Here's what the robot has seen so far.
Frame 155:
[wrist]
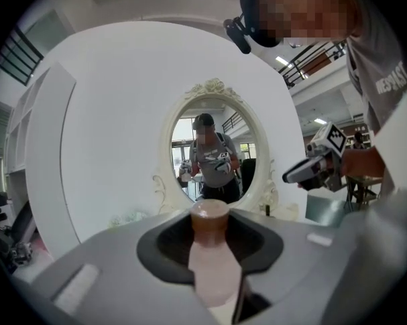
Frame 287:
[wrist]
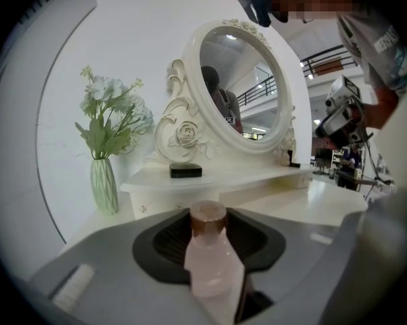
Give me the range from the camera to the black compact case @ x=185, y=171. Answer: Close to 20.1 centimeters.
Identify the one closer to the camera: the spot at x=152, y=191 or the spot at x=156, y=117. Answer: Pretty sure it's the spot at x=152, y=191.
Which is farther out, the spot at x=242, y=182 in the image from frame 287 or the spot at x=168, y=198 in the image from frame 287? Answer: The spot at x=242, y=182 in the image from frame 287 is the farther one.
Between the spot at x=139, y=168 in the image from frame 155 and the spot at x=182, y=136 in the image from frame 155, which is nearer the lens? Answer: The spot at x=139, y=168 in the image from frame 155 is nearer the lens.
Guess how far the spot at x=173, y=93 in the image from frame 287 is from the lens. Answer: The depth is 23.3 centimeters.
